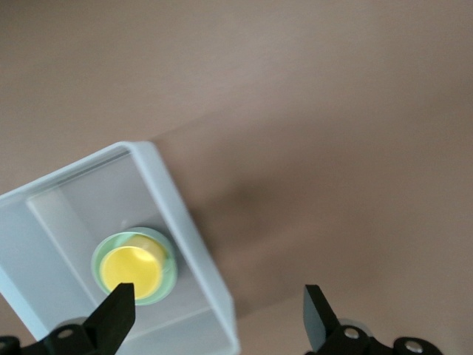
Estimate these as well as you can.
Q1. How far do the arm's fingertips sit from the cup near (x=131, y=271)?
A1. 0.257 metres.

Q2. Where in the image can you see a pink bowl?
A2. Not in this picture.

